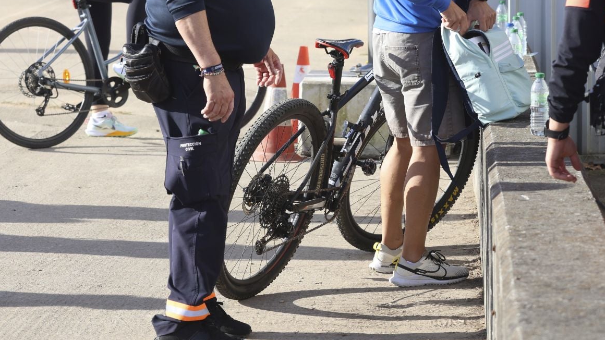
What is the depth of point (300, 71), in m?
6.930
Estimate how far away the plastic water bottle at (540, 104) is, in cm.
449.0
